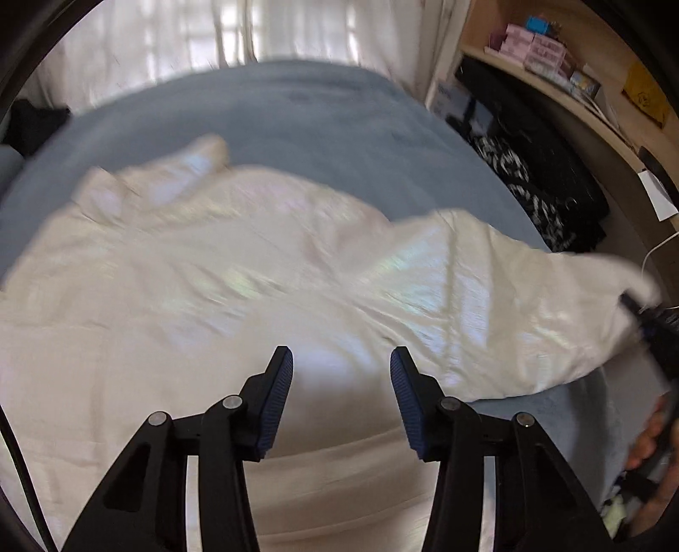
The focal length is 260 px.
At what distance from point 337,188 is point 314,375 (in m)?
0.24

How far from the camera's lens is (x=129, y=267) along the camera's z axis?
0.20 meters

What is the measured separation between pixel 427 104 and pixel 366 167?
96.1 centimetres

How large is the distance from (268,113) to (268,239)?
36.6cm

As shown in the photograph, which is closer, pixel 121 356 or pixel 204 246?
pixel 121 356

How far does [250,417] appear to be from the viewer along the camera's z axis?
7.3cm

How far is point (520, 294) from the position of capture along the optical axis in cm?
22.0

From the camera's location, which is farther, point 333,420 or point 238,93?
point 238,93

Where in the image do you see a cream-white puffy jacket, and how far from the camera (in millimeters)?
(211,297), 197 millimeters

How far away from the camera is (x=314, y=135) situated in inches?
15.44

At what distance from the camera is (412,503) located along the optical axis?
0.12m

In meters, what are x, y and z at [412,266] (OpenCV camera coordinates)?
(0.062, -0.018, 0.212)

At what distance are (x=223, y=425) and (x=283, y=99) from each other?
24.54 inches

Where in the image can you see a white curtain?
[211, 33]

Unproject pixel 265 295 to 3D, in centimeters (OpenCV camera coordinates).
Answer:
(-5.7, 0.6, 20.3)

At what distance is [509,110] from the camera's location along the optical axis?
0.55 m

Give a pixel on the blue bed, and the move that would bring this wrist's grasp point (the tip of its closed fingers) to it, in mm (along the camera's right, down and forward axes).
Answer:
(318,127), offset (-34, -326, 281)

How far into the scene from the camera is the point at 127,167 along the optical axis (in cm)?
30.8

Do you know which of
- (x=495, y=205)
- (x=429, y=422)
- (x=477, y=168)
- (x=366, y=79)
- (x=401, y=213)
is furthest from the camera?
(x=366, y=79)

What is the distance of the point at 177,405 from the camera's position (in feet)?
0.48
